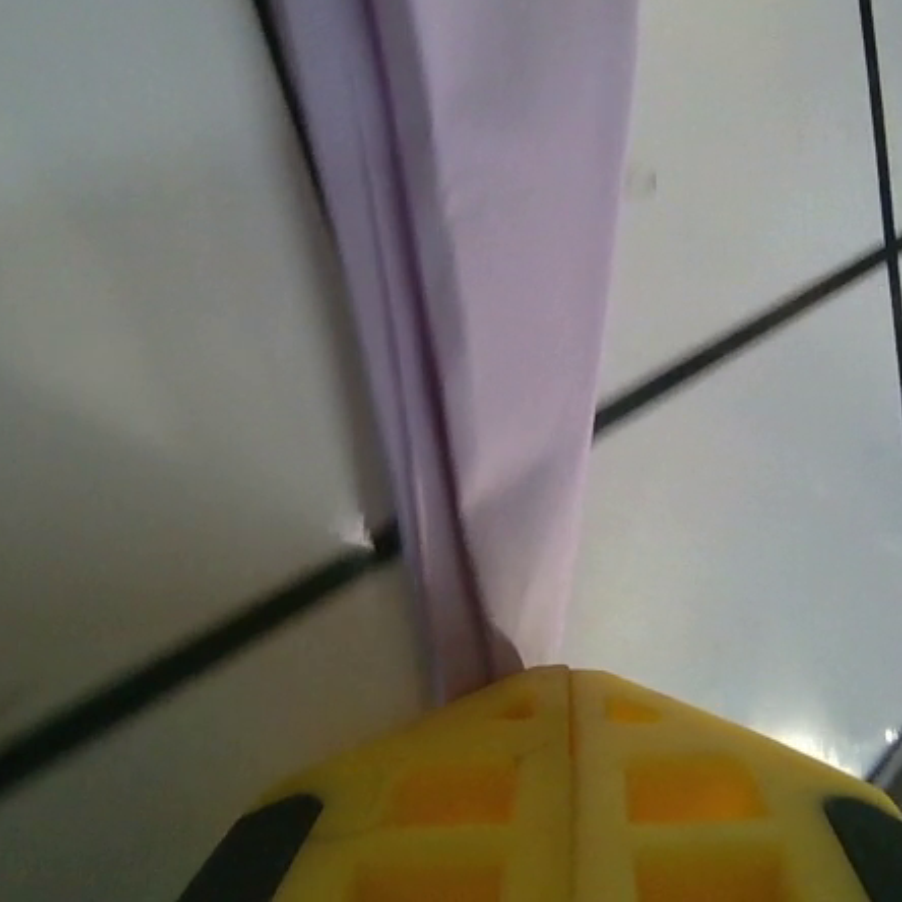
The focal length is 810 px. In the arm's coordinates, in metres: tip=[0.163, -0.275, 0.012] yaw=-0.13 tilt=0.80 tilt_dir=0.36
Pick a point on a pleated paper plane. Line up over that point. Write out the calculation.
Pleated paper plane: at (502, 232)
Going straight down, the gripper lands at: (532, 696)
Gap right in the image: about -0.006 m
Gap up in the image: about 0.055 m
Image right, in the arm's axes = (cos(yaw), sin(yaw)) = (cos(-0.13), sin(-0.13)) = (0.992, -0.130)
Image up, in the arm's axes = (-sin(yaw), cos(yaw)) = (0.130, 0.992)
Move = gap right * image right + gap up * image up = -0.006 * (0.992, -0.130) + 0.055 * (0.130, 0.992) = (0.001, 0.055) m
Goal = tip + move = (0.163, -0.275) + (0.001, 0.055) = (0.164, -0.220) m
Length of the move = sqrt(0.001^2 + 0.055^2) = 0.055 m
Lined up before the move (within 0.02 m)? 0.055 >= 0.02, so no
